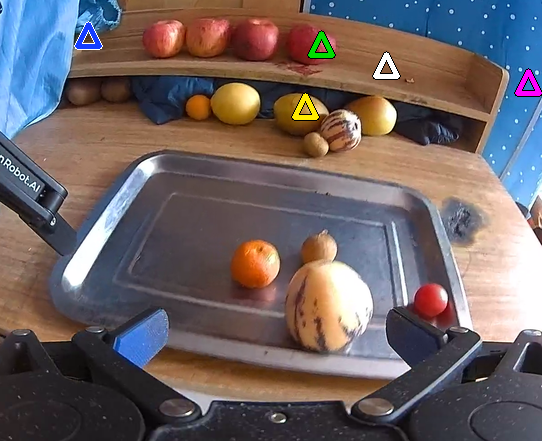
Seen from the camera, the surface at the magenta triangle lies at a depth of thirty-nine centimetres.
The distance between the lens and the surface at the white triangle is forty-seven centimetres.
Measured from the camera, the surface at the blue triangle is forty-six centimetres away.
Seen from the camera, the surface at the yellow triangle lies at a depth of thirty-eight centimetres.
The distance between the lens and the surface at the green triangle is forty-one centimetres.
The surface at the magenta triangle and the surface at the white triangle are twenty-five centimetres apart.
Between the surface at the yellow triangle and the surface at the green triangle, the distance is eleven centimetres.
